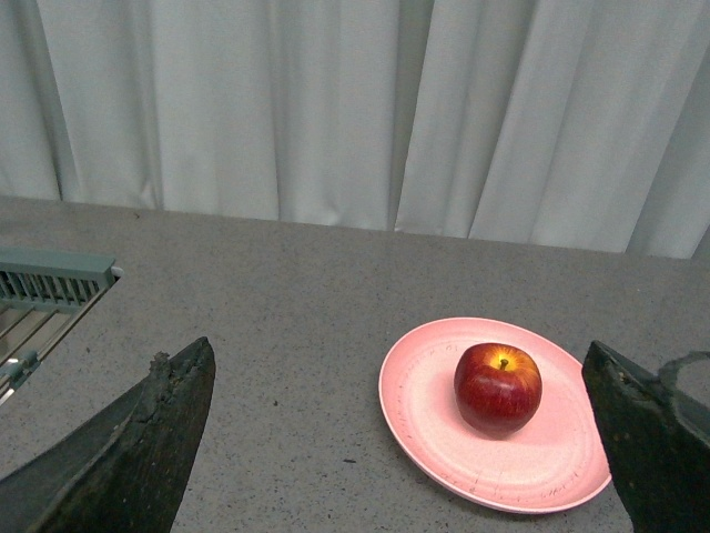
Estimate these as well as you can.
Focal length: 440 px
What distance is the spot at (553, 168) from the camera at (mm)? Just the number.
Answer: 691
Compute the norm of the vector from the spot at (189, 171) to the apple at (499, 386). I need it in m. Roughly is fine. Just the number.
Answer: 0.61
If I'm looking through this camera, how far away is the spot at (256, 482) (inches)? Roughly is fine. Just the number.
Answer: 15
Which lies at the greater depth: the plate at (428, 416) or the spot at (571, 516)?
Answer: plate at (428, 416)
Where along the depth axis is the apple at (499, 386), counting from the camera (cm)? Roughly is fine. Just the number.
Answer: 38
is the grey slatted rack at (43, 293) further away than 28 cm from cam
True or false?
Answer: True
